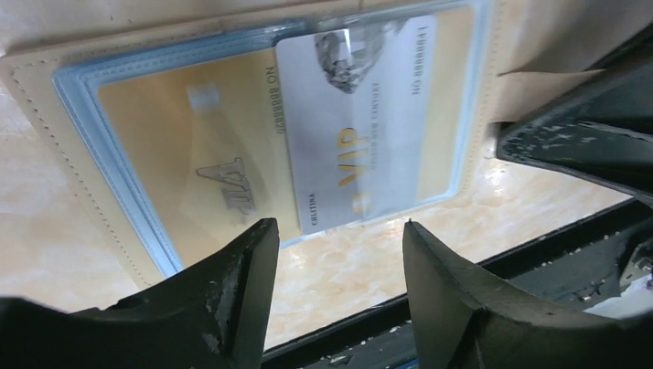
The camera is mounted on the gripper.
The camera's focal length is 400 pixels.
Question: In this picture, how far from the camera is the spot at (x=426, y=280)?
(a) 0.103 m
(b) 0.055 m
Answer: (a) 0.103 m

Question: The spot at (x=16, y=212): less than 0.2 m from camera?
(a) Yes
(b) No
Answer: (a) Yes

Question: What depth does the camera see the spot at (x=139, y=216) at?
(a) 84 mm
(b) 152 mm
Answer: (b) 152 mm

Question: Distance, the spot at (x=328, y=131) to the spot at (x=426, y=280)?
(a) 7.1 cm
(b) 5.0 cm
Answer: (a) 7.1 cm

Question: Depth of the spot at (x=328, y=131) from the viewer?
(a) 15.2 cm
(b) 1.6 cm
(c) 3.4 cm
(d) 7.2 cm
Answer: (a) 15.2 cm

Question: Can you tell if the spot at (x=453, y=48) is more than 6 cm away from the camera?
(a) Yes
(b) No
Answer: (a) Yes

